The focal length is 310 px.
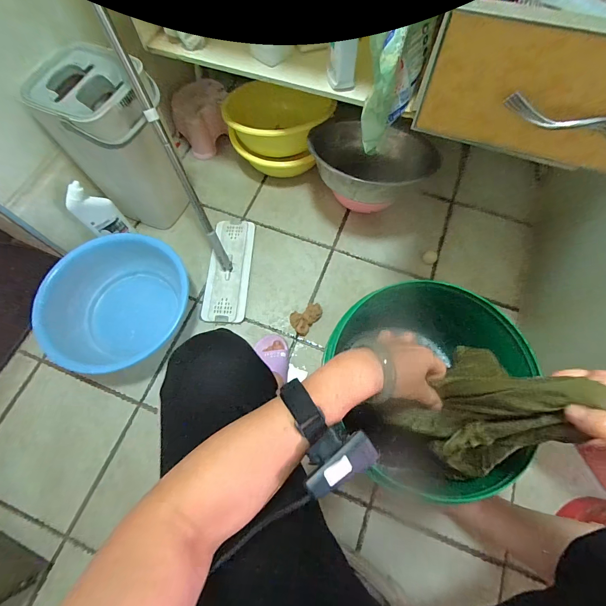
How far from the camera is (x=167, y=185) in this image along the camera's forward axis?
2.882 ft

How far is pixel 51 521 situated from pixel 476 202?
4.795 feet

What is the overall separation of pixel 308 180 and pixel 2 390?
103.6cm

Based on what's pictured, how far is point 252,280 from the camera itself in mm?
912

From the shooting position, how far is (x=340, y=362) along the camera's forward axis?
0.317m

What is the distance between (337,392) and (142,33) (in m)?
0.921

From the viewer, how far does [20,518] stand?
718mm

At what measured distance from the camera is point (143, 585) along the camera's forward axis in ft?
0.618

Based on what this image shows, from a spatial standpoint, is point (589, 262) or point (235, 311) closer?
point (589, 262)

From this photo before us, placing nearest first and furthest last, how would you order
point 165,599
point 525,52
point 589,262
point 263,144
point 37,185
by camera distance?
point 165,599
point 525,52
point 589,262
point 37,185
point 263,144

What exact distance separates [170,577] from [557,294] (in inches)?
32.44

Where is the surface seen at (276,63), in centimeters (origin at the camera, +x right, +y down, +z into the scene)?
(-6.1, -54.9, 71.8)

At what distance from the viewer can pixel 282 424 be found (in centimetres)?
28.3

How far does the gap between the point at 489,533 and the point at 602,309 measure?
0.466 metres

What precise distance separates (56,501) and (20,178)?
29.49 inches

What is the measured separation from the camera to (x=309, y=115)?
1.052m

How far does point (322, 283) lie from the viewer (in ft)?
3.040

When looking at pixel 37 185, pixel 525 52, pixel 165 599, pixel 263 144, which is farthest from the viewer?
pixel 263 144

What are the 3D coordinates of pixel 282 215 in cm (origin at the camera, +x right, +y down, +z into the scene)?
(-6.7, -28.3, 101.0)

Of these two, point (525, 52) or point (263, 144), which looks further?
point (263, 144)

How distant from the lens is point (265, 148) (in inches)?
39.06

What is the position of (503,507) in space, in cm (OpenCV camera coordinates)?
(35.5, 36.0, 55.3)

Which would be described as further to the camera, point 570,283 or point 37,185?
point 37,185
